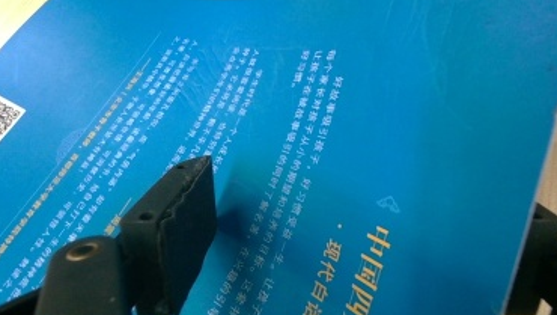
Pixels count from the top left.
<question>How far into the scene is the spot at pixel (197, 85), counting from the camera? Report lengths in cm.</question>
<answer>13.9 cm</answer>
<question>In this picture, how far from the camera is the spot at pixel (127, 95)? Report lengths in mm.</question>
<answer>149 mm</answer>
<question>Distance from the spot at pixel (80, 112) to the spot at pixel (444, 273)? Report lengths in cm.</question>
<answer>15.9 cm</answer>
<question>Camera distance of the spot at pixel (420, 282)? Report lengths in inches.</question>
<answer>2.7 in</answer>
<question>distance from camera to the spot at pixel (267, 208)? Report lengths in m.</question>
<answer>0.105 m</answer>
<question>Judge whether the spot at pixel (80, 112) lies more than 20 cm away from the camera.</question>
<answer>No</answer>
